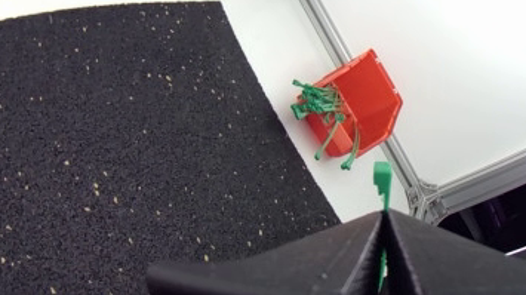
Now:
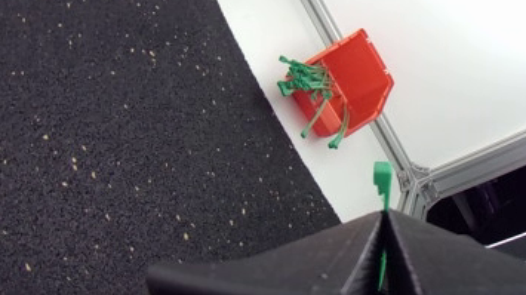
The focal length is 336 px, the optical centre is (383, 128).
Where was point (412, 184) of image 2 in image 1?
[420, 201]
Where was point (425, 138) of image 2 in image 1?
[434, 156]
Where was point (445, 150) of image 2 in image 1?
[453, 167]
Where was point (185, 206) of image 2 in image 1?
[205, 229]
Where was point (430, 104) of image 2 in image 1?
[438, 122]
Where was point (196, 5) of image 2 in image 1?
[209, 28]
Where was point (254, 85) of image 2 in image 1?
[267, 107]
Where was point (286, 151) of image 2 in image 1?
[300, 173]
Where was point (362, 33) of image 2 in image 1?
[371, 53]
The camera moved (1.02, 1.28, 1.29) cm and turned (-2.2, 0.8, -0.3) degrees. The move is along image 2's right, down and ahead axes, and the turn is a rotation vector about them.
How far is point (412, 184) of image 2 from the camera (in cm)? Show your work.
Match in image 1: (420, 201)
Lens distortion: small
With the camera's turn undone = (420, 201) rotated by (2.2, -0.8, 0.3) degrees = (415, 188)
Disparity in y = 188 − 184 = 4 px, too small to triangulate
Depth by eye ≈ 86.9 cm
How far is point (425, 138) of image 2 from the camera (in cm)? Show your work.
Match in image 1: (434, 156)
Lens distortion: small
With the camera's turn undone = (434, 156) rotated by (2.2, -0.8, 0.3) degrees = (429, 143)
Disparity in y = 143 − 138 = 5 px, too small to triangulate
Depth by eye ≈ 88.1 cm
